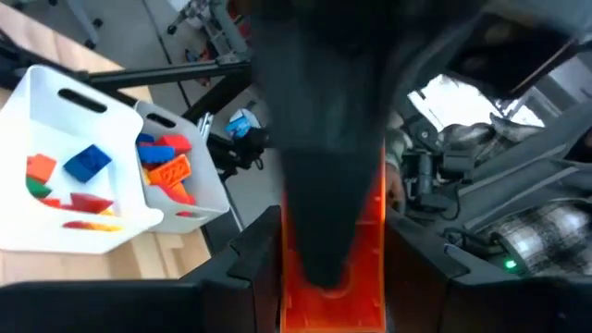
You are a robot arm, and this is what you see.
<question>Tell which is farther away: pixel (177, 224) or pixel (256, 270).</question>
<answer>pixel (177, 224)</answer>
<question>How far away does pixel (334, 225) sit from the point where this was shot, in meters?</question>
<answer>0.077 m</answer>
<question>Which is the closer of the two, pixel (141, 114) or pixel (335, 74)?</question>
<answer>pixel (335, 74)</answer>
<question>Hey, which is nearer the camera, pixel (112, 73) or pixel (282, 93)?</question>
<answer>pixel (282, 93)</answer>
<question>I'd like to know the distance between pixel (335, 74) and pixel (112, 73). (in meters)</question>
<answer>0.476 m</answer>
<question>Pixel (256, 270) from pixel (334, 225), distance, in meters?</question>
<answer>0.024 m</answer>
